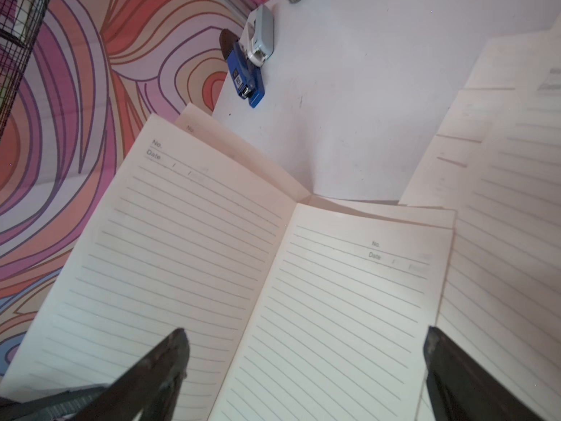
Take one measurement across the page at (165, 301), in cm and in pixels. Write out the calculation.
Physical size: about 15.2 cm
Opposite edges: (72, 252), (238, 339)
Size in pixels = sqrt((238 - 72)^2 + (339 - 252)^2) = 187 px
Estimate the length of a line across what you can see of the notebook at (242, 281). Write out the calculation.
Physical size: about 25.0 cm
Opposite edges: (75, 247), (434, 321)
Size in pixels = sqrt((434 - 75)^2 + (321 - 247)^2) = 367 px
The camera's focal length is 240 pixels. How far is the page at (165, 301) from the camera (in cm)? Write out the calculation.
Distance = focal length * physical size / size in pixels = 240 * 15.2 / 187 = 19.5 cm
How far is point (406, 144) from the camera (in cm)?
19.7
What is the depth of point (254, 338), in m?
0.249
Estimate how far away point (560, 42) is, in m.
0.144
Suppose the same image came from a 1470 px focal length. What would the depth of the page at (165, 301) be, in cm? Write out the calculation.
Distance = focal length * physical size / size in pixels = 1470 * 15.2 / 187 = 119.5 cm
